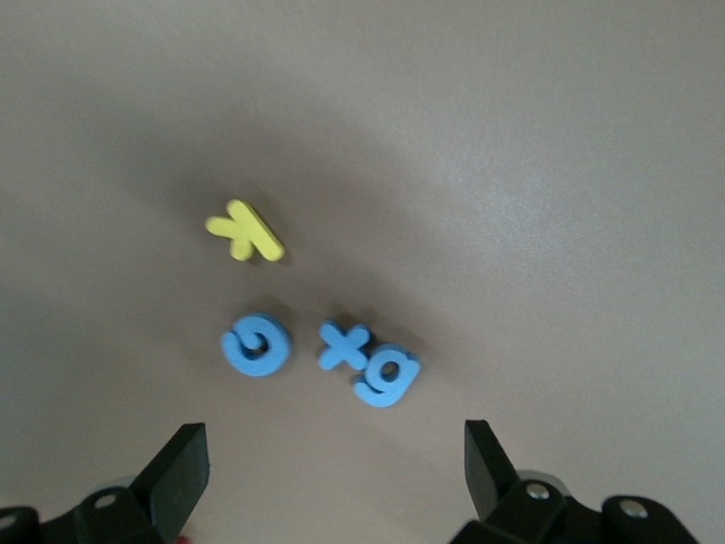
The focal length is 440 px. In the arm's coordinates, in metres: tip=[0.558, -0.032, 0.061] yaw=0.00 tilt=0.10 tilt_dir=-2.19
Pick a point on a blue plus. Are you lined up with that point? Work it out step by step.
Blue plus: at (346, 346)
Spot straight below the gripper: (349, 365)
Error right in the picture ≈ -0.001 m
Error up in the picture ≈ 0.013 m
Picture right, in the arm's axes = (cos(yaw), sin(yaw)) = (cos(0.00), sin(0.00)) = (1.000, 0.000)
Picture up, in the arm's axes = (-sin(yaw), cos(yaw)) = (0.000, 1.000)
Move = error right × picture right + error up × picture up = -0.001 × (1.000, 0.000) + 0.013 × (0.000, 1.000) = (-0.001, 0.013) m
New position = tip + move = (0.558, -0.032) + (-0.001, 0.013) = (0.557, -0.019) m
Distance to move = √((-0.001)² + 0.013²) = 0.013 m
Lined up (within 0.02 m)? 0.013 < 0.02, so yes
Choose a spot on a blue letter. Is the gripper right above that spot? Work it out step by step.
Blue letter: at (255, 346)
Spot straight below the gripper: (349, 365)
Error right in the picture ≈ -0.047 m
Error up in the picture ≈ 0.013 m
Picture right, in the arm's axes = (cos(yaw), sin(yaw)) = (cos(0.00), sin(0.00)) = (1.000, 0.000)
Picture up, in the arm's axes = (-sin(yaw), cos(yaw)) = (0.000, 1.000)
Move = error right × picture right + error up × picture up = -0.047 × (1.000, 0.000) + 0.013 × (0.000, 1.000) = (-0.047, 0.013) m
New position = tip + move = (0.558, -0.032) + (-0.047, 0.013) = (0.511, -0.019) m
Distance to move = √((-0.047)² + 0.013²) = 0.049 m
Lined up (within 0.02 m)? 0.049 ≥ 0.02, so no
